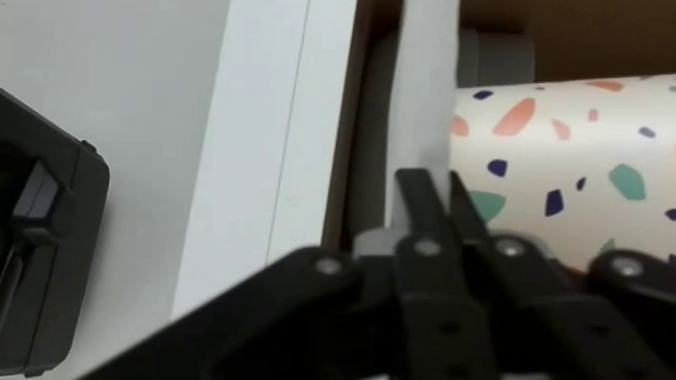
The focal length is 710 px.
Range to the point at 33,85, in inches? 25.0 inches
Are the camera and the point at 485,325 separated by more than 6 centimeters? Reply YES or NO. YES
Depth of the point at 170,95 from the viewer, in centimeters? 63.3 centimeters
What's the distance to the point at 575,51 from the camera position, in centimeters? 49.0 centimeters
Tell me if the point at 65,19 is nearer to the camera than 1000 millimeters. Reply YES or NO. YES
